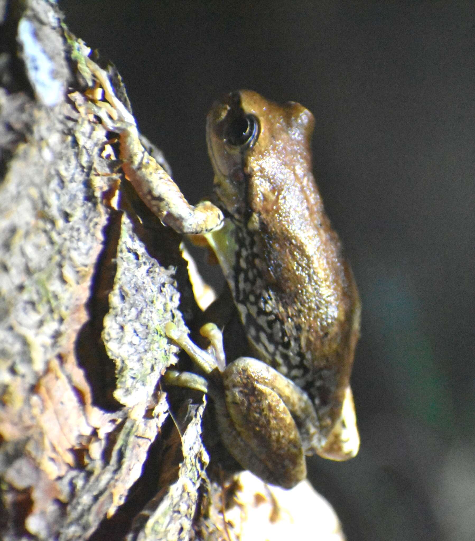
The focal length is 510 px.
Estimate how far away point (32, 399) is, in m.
0.033
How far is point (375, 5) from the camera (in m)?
0.061
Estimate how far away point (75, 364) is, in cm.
3.6
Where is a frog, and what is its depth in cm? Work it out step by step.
Pixel: (263, 283)
Edges: (214, 104), (305, 474)
Size in the image = √((305 − 214)² + (474 − 104)²) = 381 px
Physical size ≈ 3.8 cm
Depth = focal length × physical size ÷ size in the image = 510 × 3.8 ÷ 381 = 5.1 cm
